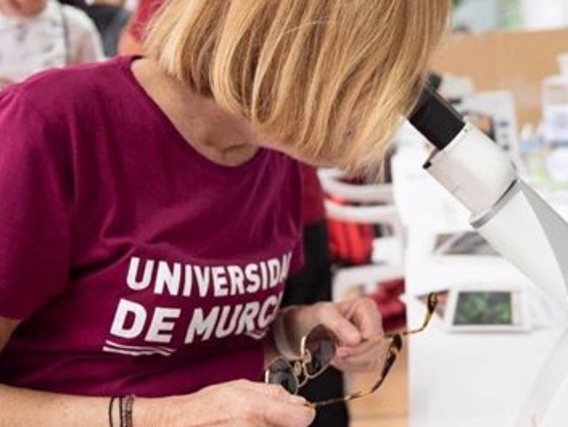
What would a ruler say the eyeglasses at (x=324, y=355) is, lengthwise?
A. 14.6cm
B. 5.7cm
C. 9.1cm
A

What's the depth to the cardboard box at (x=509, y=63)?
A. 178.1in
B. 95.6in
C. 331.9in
B

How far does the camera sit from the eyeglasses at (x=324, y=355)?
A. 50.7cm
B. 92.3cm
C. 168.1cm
B

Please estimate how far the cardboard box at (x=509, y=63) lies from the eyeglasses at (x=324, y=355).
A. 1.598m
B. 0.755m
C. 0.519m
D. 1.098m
A

